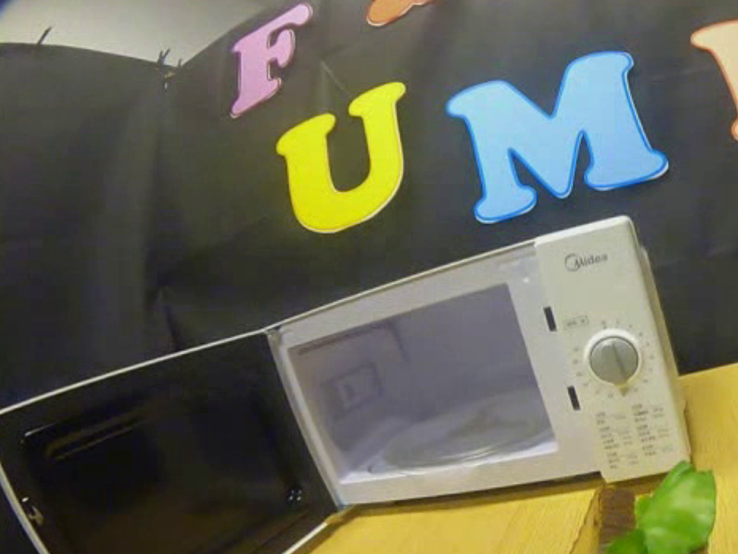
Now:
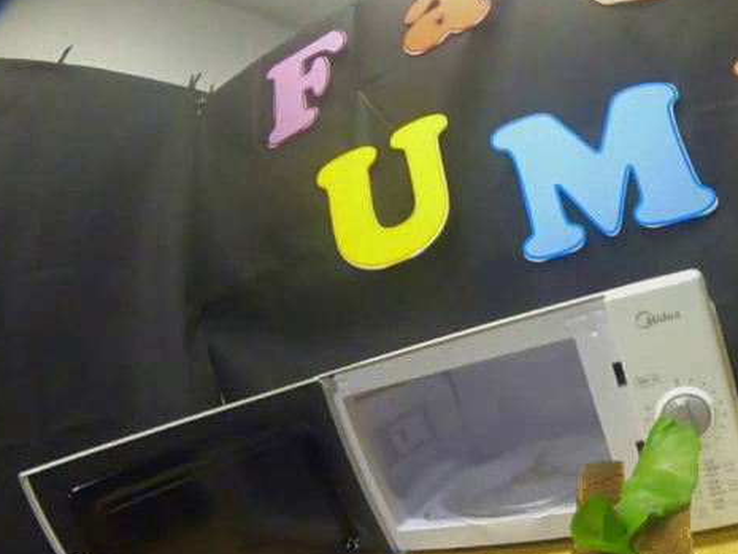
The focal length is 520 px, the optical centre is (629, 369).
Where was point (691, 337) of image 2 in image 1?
[618, 279]
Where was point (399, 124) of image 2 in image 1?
[358, 92]
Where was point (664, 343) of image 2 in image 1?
[591, 285]
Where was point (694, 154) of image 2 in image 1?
[646, 120]
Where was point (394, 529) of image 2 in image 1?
[336, 481]
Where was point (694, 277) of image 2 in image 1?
[623, 222]
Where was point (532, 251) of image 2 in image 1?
[483, 213]
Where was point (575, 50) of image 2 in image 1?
[535, 20]
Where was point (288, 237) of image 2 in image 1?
[246, 203]
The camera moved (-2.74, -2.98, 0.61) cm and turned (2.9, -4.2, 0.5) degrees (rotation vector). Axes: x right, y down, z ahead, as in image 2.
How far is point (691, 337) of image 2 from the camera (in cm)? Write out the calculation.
Match in image 1: (618, 279)
Lens distortion: too large to triangulate
Depth by eye ≈ 39.7 cm
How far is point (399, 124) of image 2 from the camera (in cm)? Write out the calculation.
Match in image 1: (358, 92)
Lens distortion: too large to triangulate
Depth by eye ≈ 86.9 cm
